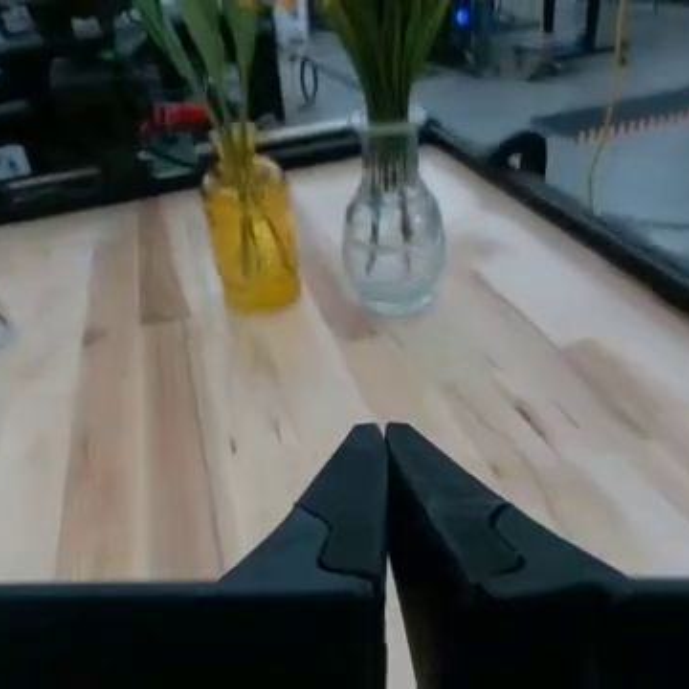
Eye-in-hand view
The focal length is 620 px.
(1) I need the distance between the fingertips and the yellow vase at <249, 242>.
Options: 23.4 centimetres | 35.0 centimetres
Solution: 35.0 centimetres
